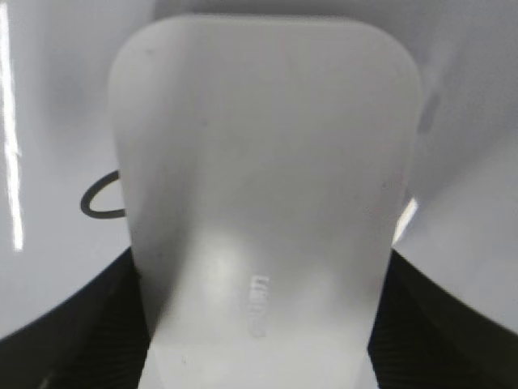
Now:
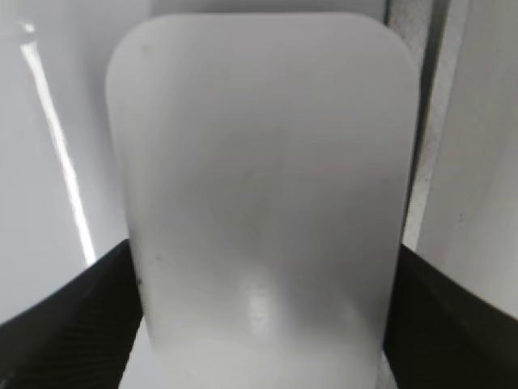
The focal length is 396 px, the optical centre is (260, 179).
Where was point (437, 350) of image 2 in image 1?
on the gripper
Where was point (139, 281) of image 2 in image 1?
on the gripper
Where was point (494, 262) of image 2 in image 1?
out of view
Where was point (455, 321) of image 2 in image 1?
on the gripper
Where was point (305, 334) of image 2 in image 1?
out of view
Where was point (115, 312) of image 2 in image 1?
on the gripper
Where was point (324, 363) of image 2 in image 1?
out of view
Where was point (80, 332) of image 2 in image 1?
on the gripper
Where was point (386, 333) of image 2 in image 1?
on the gripper
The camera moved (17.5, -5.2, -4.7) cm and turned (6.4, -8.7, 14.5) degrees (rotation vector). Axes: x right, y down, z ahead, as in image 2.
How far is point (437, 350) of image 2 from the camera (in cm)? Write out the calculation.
Same point in image 1: it moves with the camera, so can't triangulate
Estimated depth ≈ 8.1 cm
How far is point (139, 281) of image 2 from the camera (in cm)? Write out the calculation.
Same point in image 1: it moves with the camera, so can't triangulate
Estimated depth ≈ 10.7 cm
